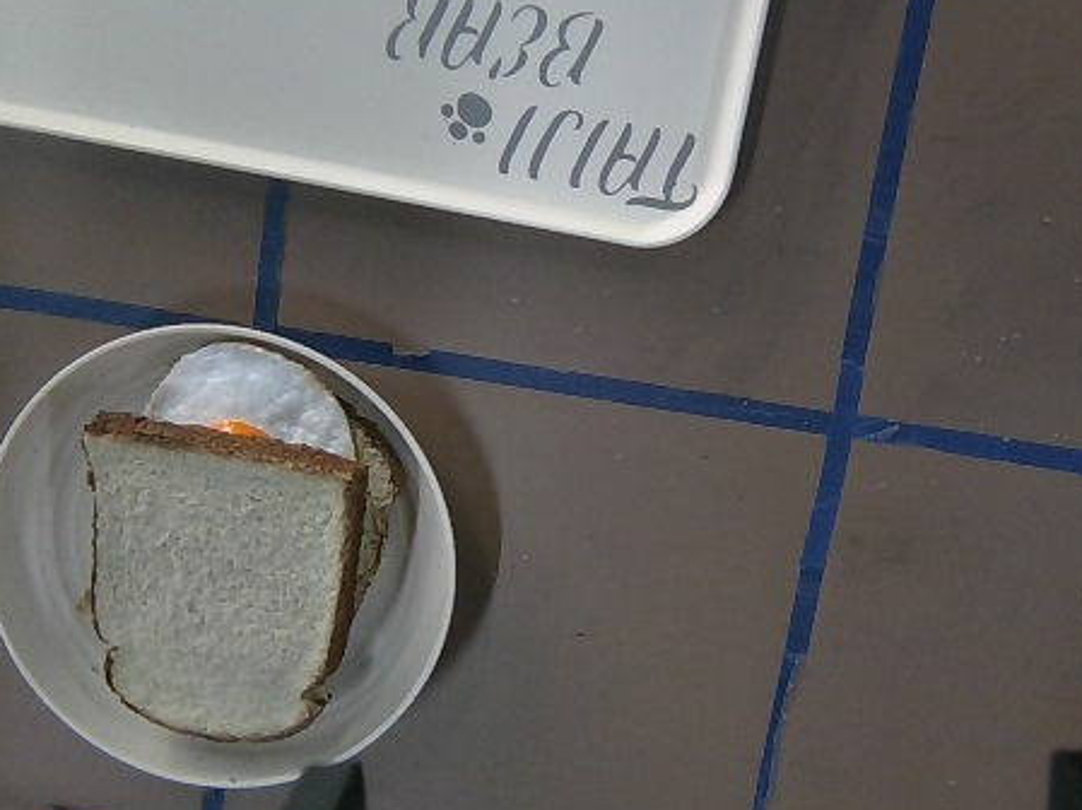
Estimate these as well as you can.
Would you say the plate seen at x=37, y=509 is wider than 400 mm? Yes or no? No
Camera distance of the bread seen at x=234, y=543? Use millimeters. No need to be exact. 439 mm
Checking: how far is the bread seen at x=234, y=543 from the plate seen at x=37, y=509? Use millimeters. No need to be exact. 103 mm
